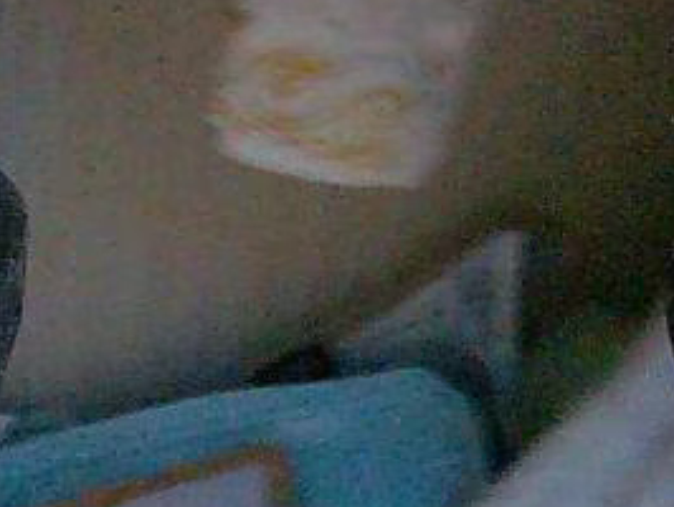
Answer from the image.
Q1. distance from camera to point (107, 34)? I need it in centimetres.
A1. Depth: 54.7 cm.

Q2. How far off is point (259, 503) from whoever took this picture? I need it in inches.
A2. Around 22.8 in.

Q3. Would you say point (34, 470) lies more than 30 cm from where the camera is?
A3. yes

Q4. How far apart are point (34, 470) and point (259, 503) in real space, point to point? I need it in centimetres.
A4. Estimated: 15.3 cm.

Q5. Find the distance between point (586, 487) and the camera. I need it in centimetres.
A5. Close to 45.4 cm.

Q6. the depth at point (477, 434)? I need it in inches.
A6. I'd estimate 21.7 in.

